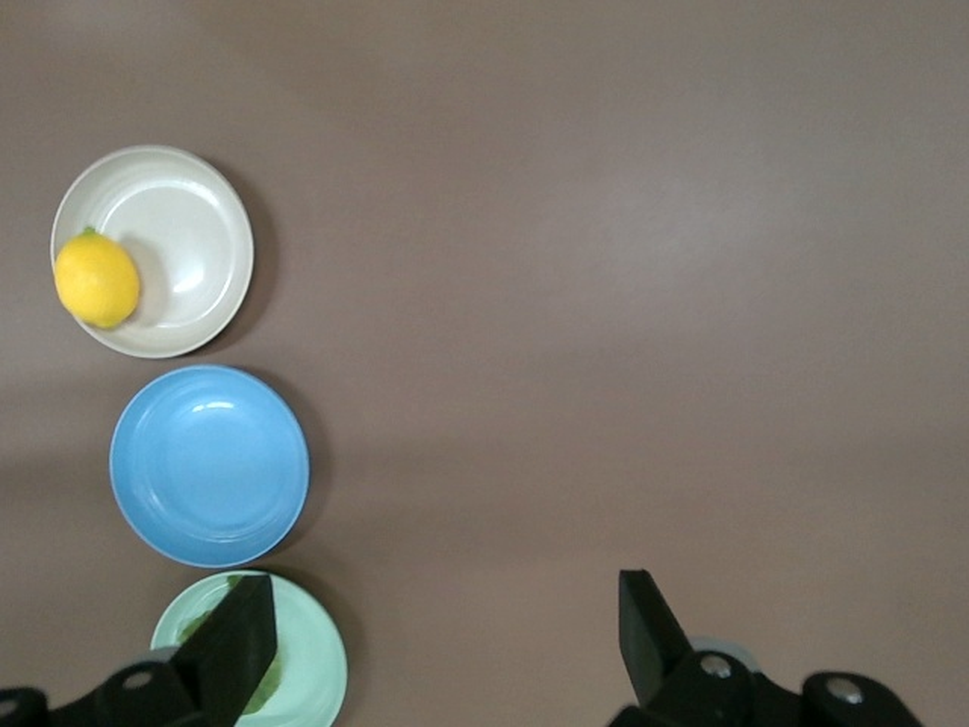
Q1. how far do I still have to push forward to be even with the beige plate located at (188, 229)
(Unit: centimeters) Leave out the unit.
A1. 35.2

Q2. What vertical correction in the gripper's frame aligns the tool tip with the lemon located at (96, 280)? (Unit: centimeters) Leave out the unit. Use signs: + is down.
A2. -9.2

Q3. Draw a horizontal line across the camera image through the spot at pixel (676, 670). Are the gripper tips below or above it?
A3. above

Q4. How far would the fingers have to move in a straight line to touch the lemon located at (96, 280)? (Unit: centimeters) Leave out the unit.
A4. 44.8

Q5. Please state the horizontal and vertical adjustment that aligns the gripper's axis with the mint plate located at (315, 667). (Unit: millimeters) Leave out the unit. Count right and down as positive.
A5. -143, 255

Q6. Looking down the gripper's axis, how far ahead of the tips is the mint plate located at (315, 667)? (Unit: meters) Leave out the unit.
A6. 0.339

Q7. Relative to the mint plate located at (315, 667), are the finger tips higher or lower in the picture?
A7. higher

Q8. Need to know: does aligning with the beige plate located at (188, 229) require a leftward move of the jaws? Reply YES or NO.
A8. YES

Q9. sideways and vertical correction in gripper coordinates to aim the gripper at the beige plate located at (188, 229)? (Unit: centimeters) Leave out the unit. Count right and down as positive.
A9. -24.1, -13.6

